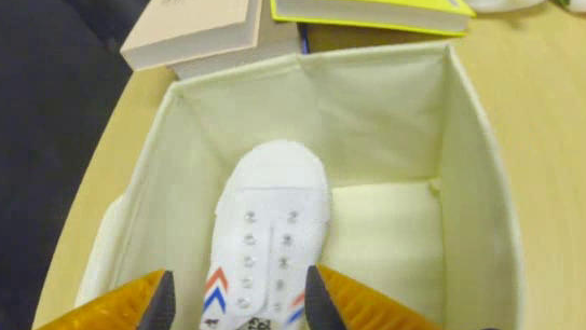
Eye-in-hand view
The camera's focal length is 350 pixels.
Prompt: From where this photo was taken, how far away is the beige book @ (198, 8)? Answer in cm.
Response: about 37.0 cm

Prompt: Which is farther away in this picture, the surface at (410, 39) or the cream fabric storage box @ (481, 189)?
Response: the surface at (410, 39)

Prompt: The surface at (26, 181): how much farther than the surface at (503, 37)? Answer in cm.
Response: about 24.5 cm

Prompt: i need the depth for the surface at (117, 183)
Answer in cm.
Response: about 41.3 cm

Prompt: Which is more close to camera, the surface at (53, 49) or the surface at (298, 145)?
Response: the surface at (298, 145)

